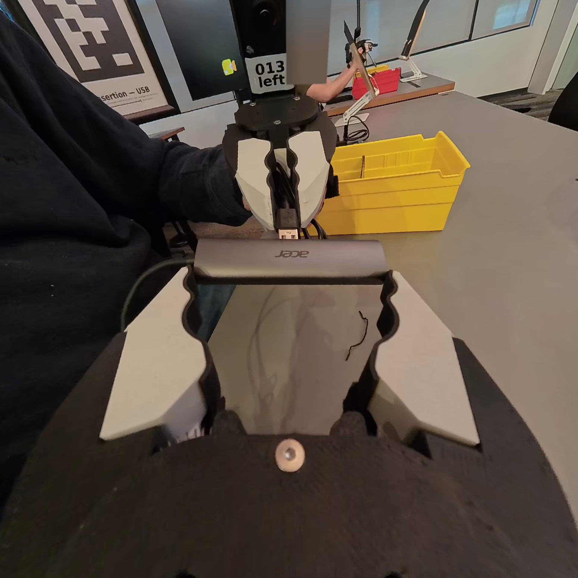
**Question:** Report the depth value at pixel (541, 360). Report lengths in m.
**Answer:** 0.22 metres

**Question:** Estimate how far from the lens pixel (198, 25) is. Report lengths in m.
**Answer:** 2.77 metres

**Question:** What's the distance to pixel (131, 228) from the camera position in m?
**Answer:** 0.36 metres

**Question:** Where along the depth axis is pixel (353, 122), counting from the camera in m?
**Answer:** 1.26 metres

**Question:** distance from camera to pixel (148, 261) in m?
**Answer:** 0.36 metres

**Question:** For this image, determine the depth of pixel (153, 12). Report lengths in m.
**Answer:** 3.28 metres

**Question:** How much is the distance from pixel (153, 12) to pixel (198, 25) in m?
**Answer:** 1.20 metres

